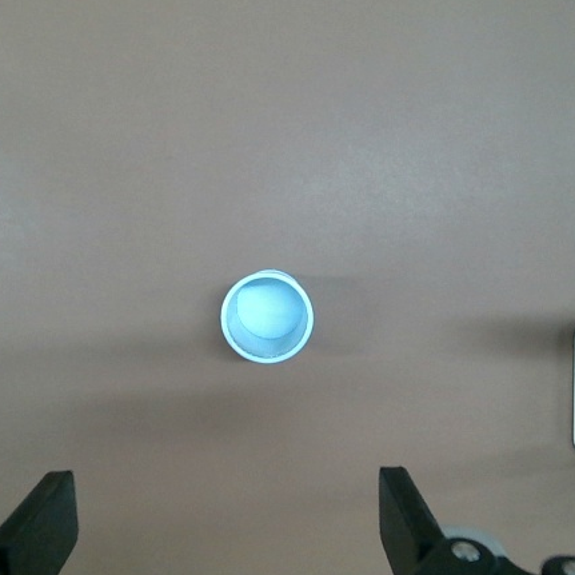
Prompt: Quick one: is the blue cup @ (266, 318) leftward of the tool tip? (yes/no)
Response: No.

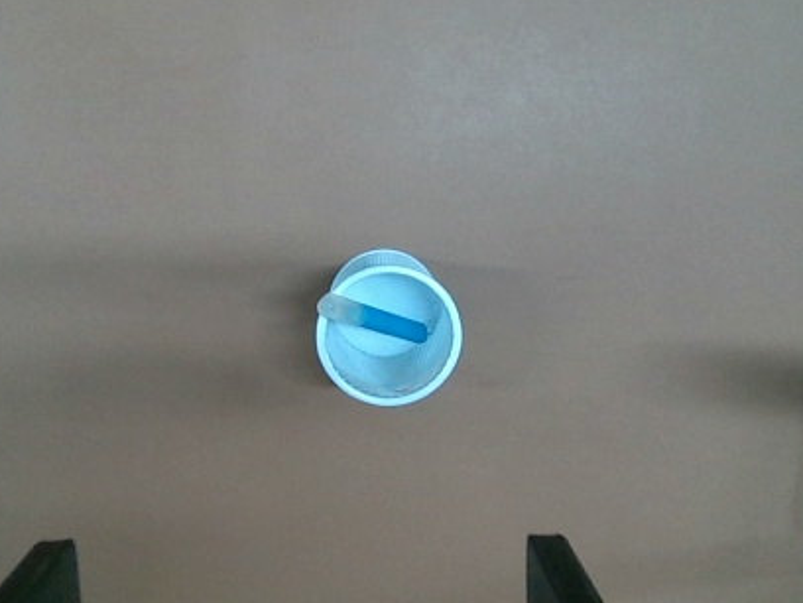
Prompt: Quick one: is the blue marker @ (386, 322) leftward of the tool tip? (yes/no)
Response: No.

